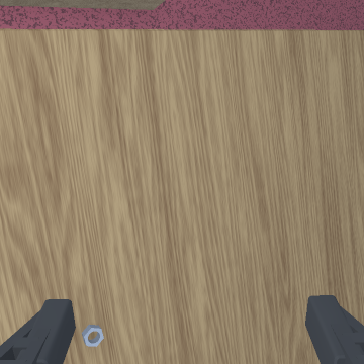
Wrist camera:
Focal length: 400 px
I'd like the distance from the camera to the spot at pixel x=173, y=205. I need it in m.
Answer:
approx. 0.392 m
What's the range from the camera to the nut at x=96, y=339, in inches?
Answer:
approx. 14.1 in
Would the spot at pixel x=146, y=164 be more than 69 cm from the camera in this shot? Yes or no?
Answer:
no
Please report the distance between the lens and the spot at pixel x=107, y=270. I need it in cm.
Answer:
approx. 36.4 cm
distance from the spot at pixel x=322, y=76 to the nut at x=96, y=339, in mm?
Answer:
approx. 381 mm
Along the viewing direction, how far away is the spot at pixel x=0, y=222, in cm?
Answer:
approx. 32.1 cm
